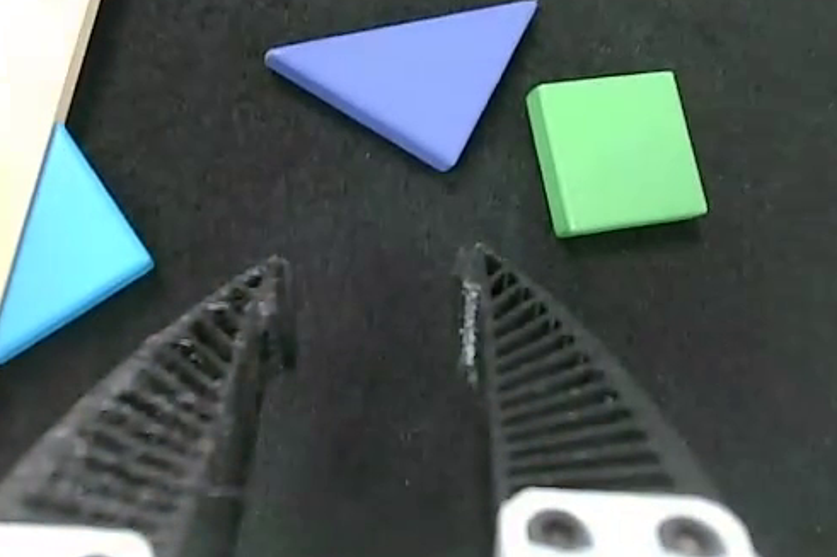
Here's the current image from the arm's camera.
Q1. Before the grasp: does the green square at column 612, row 140 fit within a 5 cm grip aperture?
(1) Yes (2) No
A1. (1) Yes

Q2. Distance between the blue triangle at column 416, row 82 and the green square at column 612, row 140 please
(1) 4.7 cm (2) 2.7 cm
A2. (1) 4.7 cm

Q3. Where along the depth axis is the blue triangle at column 416, row 82, counting from the camera?
(1) 33.9 cm (2) 17.3 cm
A3. (2) 17.3 cm

